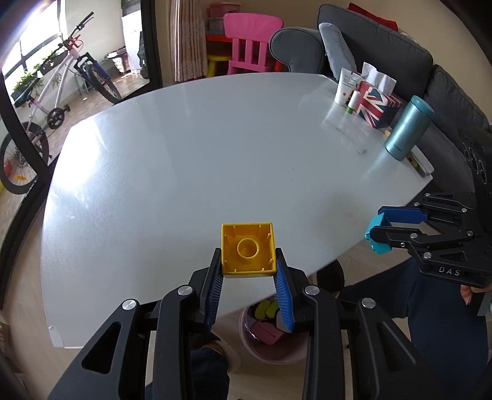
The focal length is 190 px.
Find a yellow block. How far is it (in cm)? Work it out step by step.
Pixel: (248, 250)
Edge pixels: (222, 250), (274, 249)
Span in pixels = √((274 − 222)² + (250 − 249)²) = 52 px
Actual span ≈ 3.3 cm
Depth = focal length × actual span ÷ span in pixels = 190 × 3.3 ÷ 52 = 12.1 cm
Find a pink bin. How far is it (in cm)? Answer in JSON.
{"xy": [273, 354], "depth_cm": 38.6}
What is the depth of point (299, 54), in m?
0.558
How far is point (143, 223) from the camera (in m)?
0.215
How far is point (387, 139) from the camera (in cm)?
34.6
